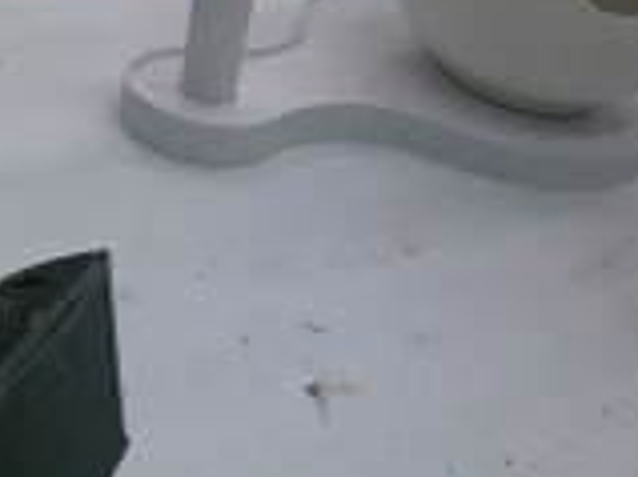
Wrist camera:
depth at the surface at (250, 370)	0.23 m
shallower of the surface at (126, 38) and the surface at (302, 394)	The surface at (302, 394)
distance between the surface at (218, 22) and the surface at (126, 38)	0.08 m
